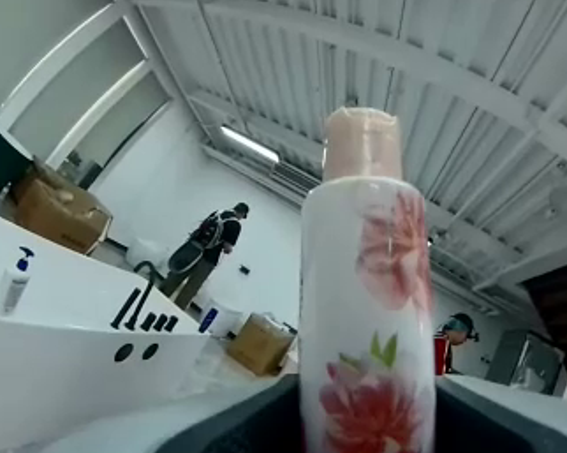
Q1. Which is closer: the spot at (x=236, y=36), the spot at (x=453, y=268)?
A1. the spot at (x=236, y=36)

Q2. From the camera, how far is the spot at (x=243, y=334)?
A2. about 3.48 m

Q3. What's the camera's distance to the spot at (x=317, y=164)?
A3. about 3.98 m

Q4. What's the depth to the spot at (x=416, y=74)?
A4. about 1.54 m

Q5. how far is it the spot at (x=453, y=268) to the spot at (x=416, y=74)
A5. about 3.26 m

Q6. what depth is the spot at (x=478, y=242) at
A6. about 2.56 m

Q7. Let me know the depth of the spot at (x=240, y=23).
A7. about 2.54 m

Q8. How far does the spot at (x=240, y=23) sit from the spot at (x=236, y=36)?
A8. about 0.20 m

